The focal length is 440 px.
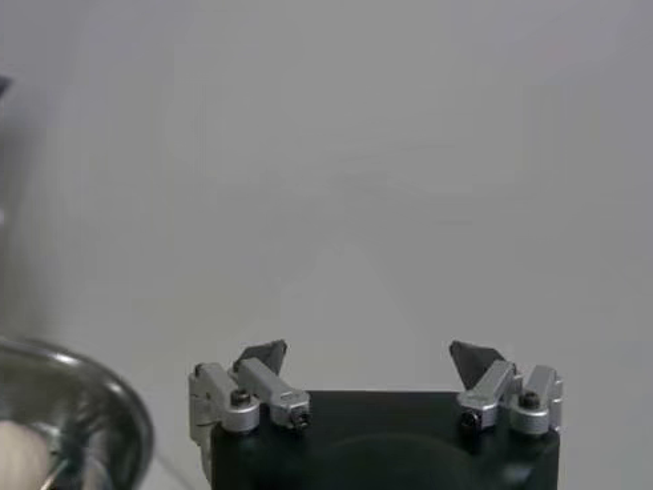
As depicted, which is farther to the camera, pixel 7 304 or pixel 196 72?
pixel 7 304

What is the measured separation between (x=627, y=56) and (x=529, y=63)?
0.285ft

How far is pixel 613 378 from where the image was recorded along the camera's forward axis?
0.357 meters

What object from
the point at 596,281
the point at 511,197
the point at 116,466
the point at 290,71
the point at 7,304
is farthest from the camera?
the point at 7,304

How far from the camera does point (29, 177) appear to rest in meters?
1.047

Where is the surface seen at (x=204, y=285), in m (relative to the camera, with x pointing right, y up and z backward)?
(-0.184, -0.061, -0.666)

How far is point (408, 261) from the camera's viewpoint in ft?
1.581

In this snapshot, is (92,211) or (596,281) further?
(92,211)

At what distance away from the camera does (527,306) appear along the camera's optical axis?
1.328 ft

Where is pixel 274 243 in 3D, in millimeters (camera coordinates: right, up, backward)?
(-70, 3, -599)

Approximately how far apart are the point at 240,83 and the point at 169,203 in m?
0.229

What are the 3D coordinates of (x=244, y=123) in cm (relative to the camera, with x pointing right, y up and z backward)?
(-12.5, 18.6, -67.4)

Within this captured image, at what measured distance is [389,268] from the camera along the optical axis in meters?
0.495

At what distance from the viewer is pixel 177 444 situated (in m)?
0.649

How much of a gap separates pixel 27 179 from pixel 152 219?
50.7 cm

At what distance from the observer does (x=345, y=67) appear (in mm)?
582

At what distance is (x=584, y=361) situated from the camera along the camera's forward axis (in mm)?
371

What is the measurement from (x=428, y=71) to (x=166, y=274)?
50.2 centimetres

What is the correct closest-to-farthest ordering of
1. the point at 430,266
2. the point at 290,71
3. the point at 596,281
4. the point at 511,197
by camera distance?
the point at 596,281 → the point at 511,197 → the point at 430,266 → the point at 290,71

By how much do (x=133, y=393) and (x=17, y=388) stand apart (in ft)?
0.390

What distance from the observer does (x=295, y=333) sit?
21.87 inches

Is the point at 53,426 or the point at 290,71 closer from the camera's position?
the point at 53,426

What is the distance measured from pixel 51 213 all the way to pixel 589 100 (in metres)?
1.016
